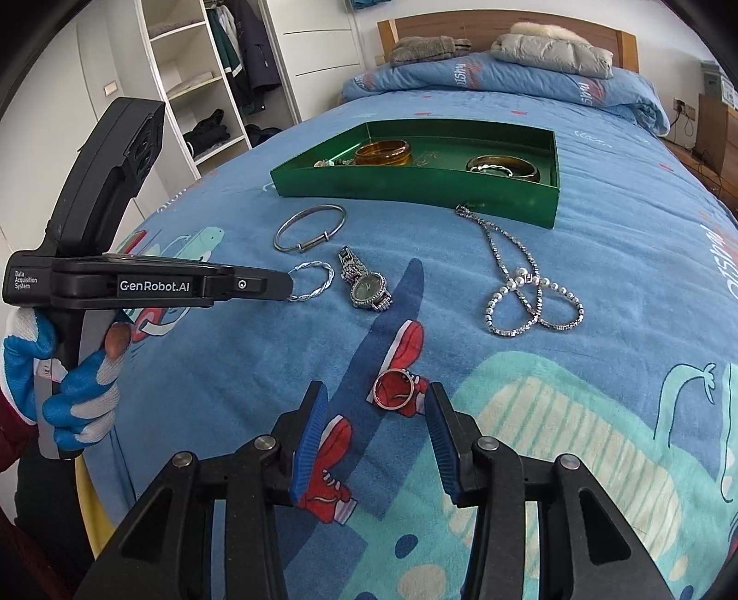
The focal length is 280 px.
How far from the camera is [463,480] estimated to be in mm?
61

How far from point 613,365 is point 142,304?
0.706 ft

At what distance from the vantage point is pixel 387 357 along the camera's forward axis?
14.3cm

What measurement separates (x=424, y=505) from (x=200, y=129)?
5.241ft

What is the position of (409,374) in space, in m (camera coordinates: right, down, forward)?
(0.016, 0.028, 0.134)

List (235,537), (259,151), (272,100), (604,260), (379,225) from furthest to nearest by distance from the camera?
(272,100), (259,151), (379,225), (604,260), (235,537)

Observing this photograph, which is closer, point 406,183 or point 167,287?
point 167,287

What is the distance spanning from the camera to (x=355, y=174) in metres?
0.237

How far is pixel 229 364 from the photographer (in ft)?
0.540

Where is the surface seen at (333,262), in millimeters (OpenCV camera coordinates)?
(-30, -38, 201)

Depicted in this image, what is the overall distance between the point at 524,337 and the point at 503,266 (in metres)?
0.051

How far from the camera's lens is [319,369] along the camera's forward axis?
146 millimetres

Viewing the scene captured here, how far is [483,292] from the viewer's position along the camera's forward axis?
15.4cm

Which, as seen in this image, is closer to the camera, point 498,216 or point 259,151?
point 498,216

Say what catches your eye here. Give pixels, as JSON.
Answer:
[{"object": "small red-centred ring", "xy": [392, 389]}]

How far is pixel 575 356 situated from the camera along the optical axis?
115 mm

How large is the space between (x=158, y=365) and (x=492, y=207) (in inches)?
11.78

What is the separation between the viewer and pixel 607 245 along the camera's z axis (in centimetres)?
15.7
